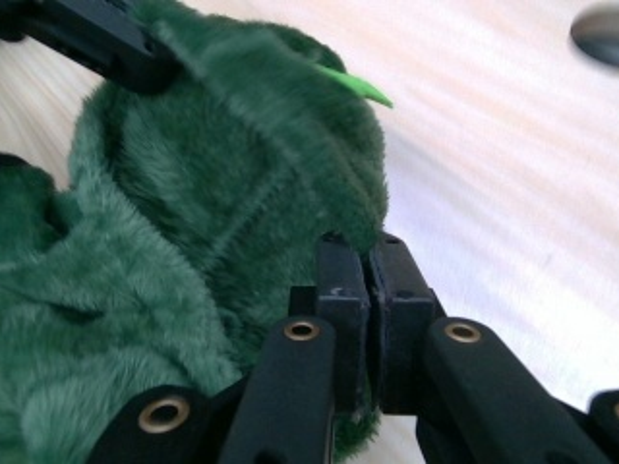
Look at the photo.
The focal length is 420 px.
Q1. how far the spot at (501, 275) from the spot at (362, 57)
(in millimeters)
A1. 136 millimeters

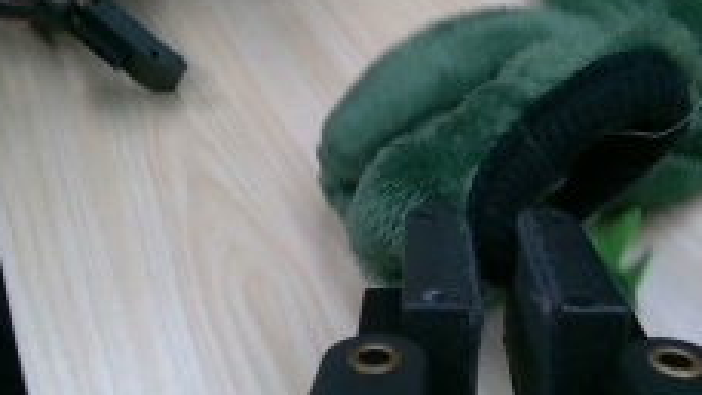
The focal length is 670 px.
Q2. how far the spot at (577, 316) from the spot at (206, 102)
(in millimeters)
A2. 220 millimeters

